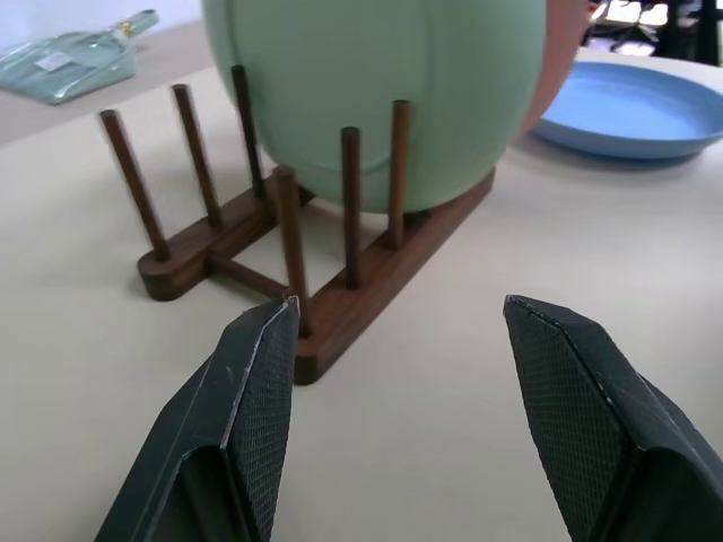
**Question:** If you stretched a string from the surface at (x=214, y=435) straight to the surface at (x=407, y=62), how long would it be?
**Answer:** about 178 mm

**Question:** The rack at (x=328, y=297) nearer to the lens than the surface at (x=276, y=338)? Return a boolean. Write "N/A" for anything that's not in the picture.
**Answer:** false

